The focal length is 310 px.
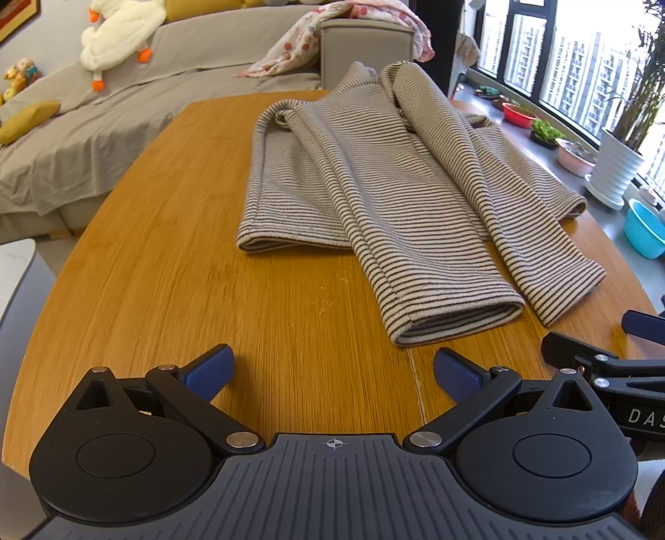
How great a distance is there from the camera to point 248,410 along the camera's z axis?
13.6 centimetres

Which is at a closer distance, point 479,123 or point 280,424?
point 280,424

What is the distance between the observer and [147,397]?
0.081 m

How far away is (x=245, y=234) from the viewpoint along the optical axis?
0.630 feet

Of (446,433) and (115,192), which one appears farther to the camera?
(115,192)

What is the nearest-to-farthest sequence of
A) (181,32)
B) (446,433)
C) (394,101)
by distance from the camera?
(446,433), (394,101), (181,32)

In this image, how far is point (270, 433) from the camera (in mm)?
129

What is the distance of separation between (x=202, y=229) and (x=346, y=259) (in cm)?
11.3

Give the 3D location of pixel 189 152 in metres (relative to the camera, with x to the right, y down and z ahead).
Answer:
(-0.166, -0.143, 0.315)

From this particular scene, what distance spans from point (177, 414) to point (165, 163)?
0.320 meters

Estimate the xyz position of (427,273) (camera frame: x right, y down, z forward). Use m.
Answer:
(0.052, -0.001, 0.166)

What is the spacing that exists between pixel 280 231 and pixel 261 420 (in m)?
0.115

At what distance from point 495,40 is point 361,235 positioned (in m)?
3.884

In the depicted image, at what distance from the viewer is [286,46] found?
78.6 cm

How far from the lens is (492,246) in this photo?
0.687ft

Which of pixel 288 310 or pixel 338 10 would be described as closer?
pixel 288 310

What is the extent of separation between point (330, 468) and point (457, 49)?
1849 millimetres

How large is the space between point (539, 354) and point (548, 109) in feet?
9.638

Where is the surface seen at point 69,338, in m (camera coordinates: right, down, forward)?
(-0.178, 0.043, 0.151)

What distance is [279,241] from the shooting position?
0.202 m

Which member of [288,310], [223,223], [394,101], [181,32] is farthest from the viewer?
[181,32]

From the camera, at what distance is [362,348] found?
0.527 ft

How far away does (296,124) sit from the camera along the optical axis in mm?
294
